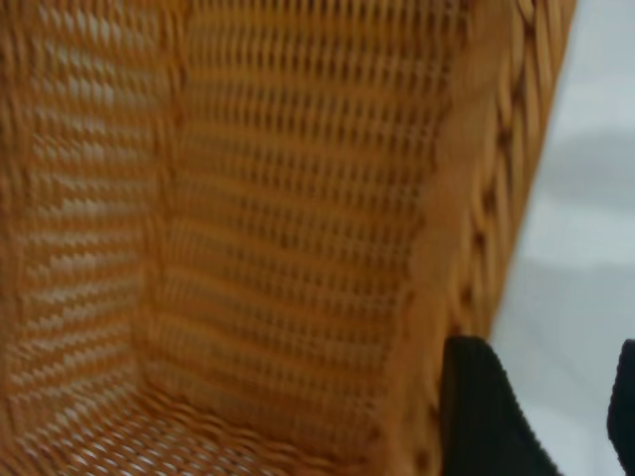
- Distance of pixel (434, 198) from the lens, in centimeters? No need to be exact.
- Roughly 22 cm.
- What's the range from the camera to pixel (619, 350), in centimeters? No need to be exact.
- Maybe 23 cm.
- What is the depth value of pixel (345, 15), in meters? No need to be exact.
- It's about 0.24 m away.
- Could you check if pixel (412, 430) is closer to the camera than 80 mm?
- no
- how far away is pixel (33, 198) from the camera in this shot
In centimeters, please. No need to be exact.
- That's 24 cm.
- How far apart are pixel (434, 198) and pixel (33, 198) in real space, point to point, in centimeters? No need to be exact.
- It's about 16 cm.
